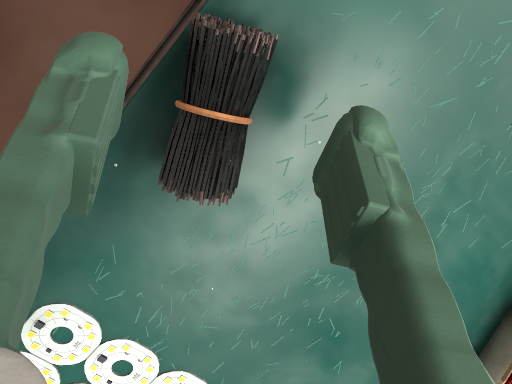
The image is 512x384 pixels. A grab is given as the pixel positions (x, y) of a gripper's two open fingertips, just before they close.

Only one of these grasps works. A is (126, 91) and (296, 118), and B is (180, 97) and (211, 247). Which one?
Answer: A

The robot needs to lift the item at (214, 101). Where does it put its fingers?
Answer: [[141, 89], [279, 121]]

